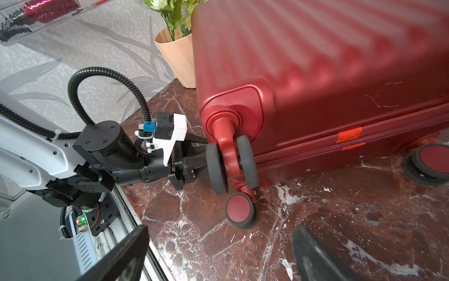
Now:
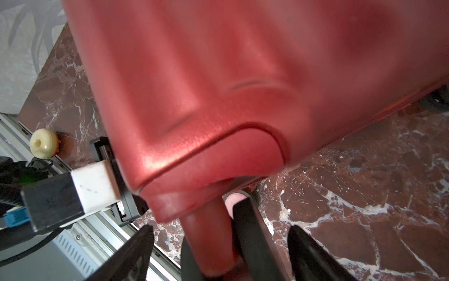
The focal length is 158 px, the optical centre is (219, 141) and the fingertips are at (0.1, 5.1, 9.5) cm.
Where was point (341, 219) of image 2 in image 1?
[366, 274]
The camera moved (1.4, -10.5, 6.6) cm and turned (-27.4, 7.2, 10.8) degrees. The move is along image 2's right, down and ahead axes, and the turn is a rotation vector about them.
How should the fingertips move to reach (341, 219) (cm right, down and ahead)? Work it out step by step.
In image 1: (366, 274)
Lens distortion: small
Corrected for the turn = (366, 274) rotated by (27.4, -7.2, -10.8) degrees = (321, 152)
Shift in y = 152 − 219 = -67 px
Pixels from centre = 152 − 141 = 11 px
Depth = (focal length × move down − pixels from centre × move ahead) ÷ shift = (158 × (-10.5) − 11 × 6.6) ÷ (-67) = (-1659 − 72.6) ÷ (-67) = -1731.6 ÷ (-67) = 25.8 cm
Right of the camera ≈ 20.0 cm
Down from the camera ≈ 11.8 cm
Offset = (right, down, depth) − fingertips = (20.0, 11.8, 25.8) − (0.1, 5.1, 9.5) = (19.9, 6.7, 16.3) cm
Would the fingertips close on that exact spot? no
